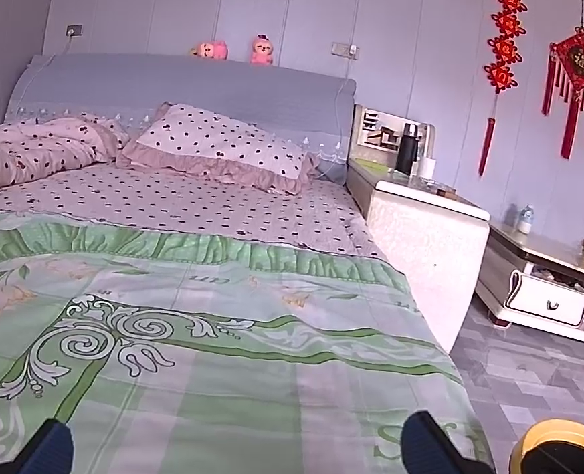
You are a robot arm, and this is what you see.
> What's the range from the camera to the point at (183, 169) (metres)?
1.69 m.
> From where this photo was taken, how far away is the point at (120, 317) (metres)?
0.52 m.
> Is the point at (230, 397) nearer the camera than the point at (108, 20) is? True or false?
True.
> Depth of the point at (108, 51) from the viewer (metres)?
2.28 m.
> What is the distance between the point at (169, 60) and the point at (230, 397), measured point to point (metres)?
2.20 m.
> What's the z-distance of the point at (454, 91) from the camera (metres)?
2.32 m.
